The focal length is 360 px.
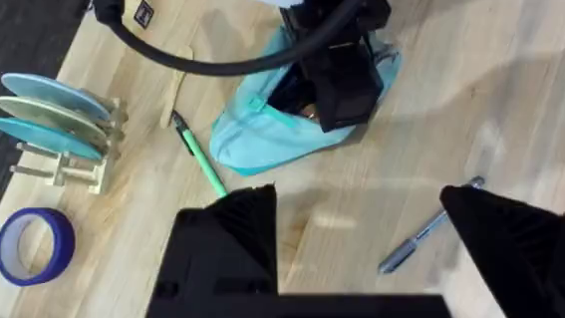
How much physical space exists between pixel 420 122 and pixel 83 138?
0.389 m

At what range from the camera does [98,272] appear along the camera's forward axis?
448 mm

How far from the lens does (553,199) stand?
37.1 cm

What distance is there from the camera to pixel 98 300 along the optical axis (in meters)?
0.442

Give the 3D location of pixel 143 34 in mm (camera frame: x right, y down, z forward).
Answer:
(-190, -170, 498)

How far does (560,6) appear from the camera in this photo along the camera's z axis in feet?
1.327

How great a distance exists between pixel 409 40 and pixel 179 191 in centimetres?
32.9

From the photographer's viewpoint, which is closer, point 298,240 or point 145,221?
point 298,240

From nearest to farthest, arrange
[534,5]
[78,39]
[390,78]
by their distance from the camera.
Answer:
[390,78]
[534,5]
[78,39]

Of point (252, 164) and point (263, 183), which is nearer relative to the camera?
point (252, 164)

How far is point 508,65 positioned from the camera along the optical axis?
403 mm

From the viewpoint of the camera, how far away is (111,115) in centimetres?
46.7

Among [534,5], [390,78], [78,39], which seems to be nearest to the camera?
[390,78]

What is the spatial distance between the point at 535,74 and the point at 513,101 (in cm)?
3.7

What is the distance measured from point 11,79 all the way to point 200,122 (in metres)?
0.201

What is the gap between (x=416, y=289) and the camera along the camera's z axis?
1.244 feet

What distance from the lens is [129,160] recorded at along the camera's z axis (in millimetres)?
468

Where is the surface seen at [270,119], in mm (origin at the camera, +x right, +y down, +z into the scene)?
(-12, -39, 353)

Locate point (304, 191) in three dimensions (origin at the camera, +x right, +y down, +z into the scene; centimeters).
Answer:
(2.5, 3.8, 41.9)

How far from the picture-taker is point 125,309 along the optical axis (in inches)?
17.06

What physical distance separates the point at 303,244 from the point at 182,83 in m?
0.257

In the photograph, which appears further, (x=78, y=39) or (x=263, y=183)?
(x=78, y=39)

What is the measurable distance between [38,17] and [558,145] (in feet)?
6.575
